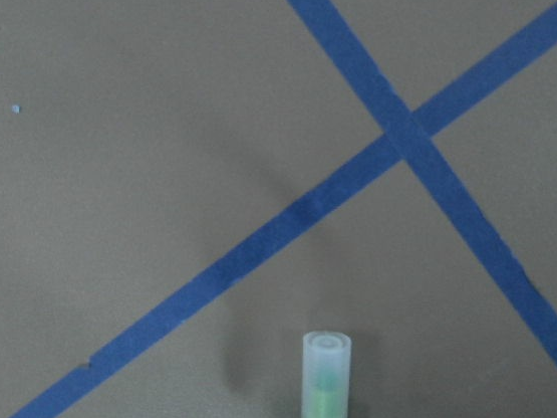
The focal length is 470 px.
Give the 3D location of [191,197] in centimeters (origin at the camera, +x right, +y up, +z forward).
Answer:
(-2.8, 0.4, 15.2)

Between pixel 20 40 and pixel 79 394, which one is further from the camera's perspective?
pixel 79 394

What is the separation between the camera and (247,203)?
0.497ft

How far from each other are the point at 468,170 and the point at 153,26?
0.353ft

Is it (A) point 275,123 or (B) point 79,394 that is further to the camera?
(B) point 79,394

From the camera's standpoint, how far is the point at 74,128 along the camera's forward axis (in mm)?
149

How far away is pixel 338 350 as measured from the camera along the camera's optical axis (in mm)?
148

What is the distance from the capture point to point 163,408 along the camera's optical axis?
16.7cm

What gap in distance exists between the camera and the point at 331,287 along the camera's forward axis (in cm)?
15.6

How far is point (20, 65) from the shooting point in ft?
0.477

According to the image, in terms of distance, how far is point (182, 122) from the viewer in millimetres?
147

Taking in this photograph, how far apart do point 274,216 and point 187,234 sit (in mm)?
30

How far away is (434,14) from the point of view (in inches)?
5.46

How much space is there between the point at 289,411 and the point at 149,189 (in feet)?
0.300

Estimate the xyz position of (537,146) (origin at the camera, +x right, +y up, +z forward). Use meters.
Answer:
(0.081, 0.020, 0.145)

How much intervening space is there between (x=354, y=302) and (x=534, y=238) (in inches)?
2.42

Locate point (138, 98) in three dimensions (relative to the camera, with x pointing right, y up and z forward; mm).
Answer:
(-44, 35, 146)

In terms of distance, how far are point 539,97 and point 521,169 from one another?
0.073 ft

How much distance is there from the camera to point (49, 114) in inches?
5.83

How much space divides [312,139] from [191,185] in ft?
0.137
